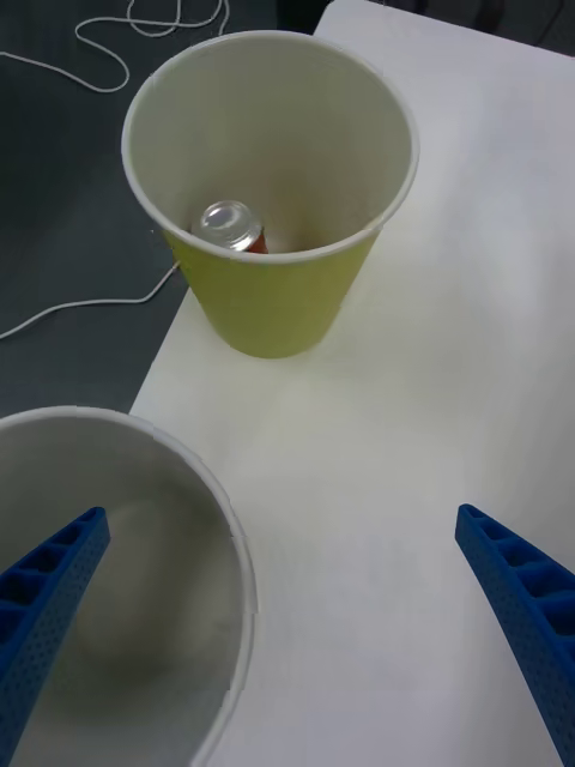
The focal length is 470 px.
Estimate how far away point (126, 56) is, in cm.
178.4
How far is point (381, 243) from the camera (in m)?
0.587
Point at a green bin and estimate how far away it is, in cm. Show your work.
Pixel: (282, 306)
Opposite edges: (205, 42), (350, 287)
Span in pixels = √((350 - 205)² + (287 - 42)²) = 285 px
Actual span ≈ 21.8 cm
Depth = focal length · actual span / span in pixels = 470 · 21.8 / 285 = 36.0 cm
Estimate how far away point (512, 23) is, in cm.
183.6
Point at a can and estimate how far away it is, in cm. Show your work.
Pixel: (230, 225)
Opposite edges: (200, 215), (263, 233)
Span in pixels = √((263 - 200)² + (233 - 215)²) = 66 px
Actual span ≈ 5.1 cm
Depth = focal length · actual span / span in pixels = 470 · 5.1 / 66 = 36.3 cm
